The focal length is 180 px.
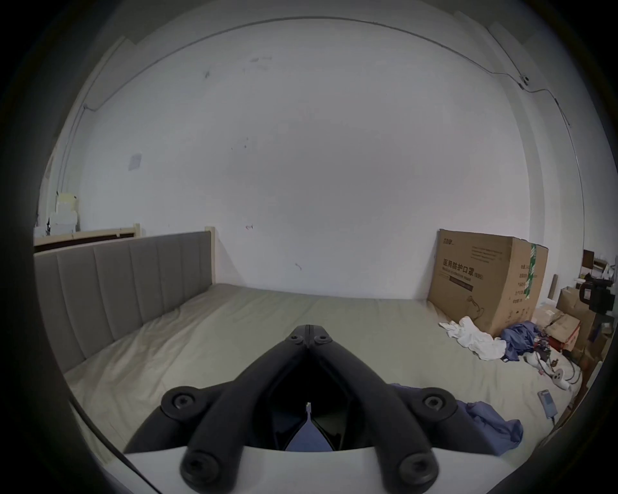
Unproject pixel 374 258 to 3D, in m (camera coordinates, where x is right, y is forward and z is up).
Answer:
(0.402, 1.089, -0.067)

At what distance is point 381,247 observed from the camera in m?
1.078

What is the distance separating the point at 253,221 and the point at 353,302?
794 millimetres

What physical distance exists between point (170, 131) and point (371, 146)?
1645 millimetres

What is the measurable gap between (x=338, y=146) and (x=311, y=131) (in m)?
0.204

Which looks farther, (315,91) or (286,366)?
(315,91)

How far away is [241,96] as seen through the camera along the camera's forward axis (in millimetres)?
1005

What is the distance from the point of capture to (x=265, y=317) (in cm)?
77.9

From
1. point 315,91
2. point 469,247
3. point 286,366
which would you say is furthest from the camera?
point 315,91

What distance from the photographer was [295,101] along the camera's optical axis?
0.990m

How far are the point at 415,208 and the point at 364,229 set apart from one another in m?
0.373

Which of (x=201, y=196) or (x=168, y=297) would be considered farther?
(x=201, y=196)

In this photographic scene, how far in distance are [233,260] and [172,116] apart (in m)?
1.474

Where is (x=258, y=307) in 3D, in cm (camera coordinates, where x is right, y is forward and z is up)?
(-25.8, 87.4, -30.4)

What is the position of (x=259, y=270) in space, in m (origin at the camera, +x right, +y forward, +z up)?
(-0.324, 1.152, -0.150)

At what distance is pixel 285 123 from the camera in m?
1.018

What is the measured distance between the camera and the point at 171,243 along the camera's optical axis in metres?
0.709

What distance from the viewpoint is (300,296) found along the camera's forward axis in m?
1.080

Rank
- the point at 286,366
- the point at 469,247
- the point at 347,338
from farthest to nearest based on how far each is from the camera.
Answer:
the point at 469,247 > the point at 347,338 > the point at 286,366

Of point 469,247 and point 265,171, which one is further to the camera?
point 265,171

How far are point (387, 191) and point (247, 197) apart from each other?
0.878 metres

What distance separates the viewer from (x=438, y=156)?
3.161ft

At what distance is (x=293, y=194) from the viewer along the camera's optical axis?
107.6 centimetres
